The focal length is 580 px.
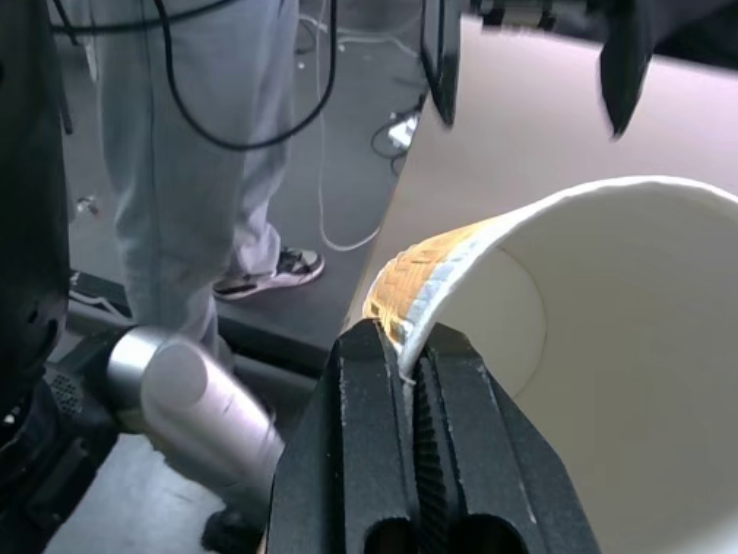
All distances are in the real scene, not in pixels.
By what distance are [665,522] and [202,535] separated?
3.257 ft

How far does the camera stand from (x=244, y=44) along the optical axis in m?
0.63

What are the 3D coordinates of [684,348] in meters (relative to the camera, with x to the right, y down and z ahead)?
(0.064, 0.015, 0.121)

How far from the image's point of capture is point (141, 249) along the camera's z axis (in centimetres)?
81.1

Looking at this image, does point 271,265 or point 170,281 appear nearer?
point 170,281

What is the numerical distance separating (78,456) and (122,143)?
17.46 inches

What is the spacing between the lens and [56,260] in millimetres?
266

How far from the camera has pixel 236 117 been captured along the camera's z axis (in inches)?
27.42

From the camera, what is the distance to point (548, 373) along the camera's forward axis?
6.42 inches

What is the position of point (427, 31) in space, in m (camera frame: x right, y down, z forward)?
(0.028, -0.120, 0.282)

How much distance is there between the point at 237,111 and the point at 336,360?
66.8 cm

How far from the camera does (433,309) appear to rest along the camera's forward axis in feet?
0.27

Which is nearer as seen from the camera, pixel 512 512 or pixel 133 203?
pixel 512 512

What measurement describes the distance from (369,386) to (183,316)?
90.2cm

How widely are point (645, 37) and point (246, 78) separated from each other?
0.49 m

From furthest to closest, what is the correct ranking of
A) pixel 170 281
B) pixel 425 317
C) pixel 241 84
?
pixel 170 281 > pixel 241 84 > pixel 425 317

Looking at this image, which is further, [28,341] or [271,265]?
[271,265]

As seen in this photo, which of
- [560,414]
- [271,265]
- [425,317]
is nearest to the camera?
[425,317]

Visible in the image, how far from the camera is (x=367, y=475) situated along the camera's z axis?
6.1 centimetres

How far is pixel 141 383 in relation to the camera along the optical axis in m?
0.43

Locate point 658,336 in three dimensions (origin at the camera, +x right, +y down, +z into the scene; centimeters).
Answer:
(6.1, 1.3, 12.6)

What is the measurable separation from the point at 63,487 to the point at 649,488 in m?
0.37

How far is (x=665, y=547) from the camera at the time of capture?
11.2 cm
